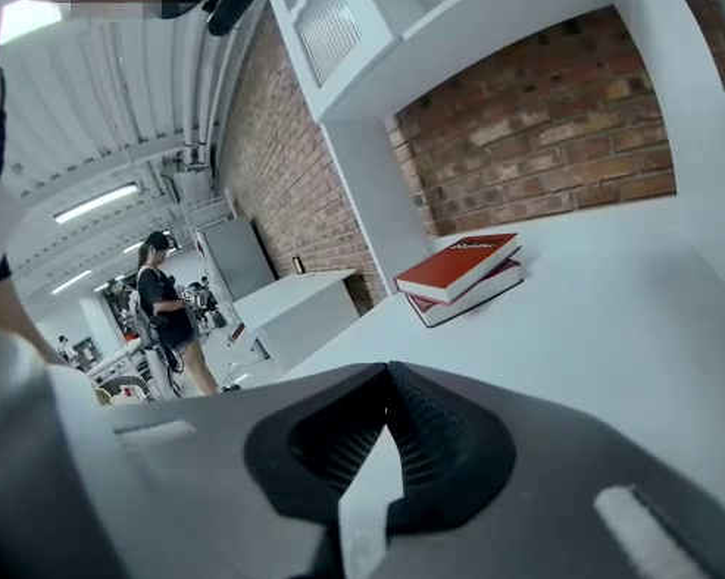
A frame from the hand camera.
> Tell me the distance from the camera to the red book @ (462, 271). In meters, please. (Use "absent" if it's out of view.)
0.367 meters
